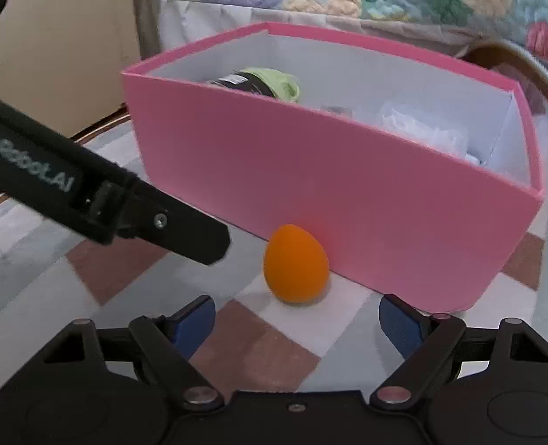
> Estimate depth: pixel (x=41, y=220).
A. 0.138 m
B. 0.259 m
B
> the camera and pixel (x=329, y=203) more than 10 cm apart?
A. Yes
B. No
A
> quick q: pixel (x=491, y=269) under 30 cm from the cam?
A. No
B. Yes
B
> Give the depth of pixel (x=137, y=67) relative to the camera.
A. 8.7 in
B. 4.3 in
A
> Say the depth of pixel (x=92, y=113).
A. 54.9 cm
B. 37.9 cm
B
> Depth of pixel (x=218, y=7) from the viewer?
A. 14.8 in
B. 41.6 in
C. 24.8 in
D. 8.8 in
A
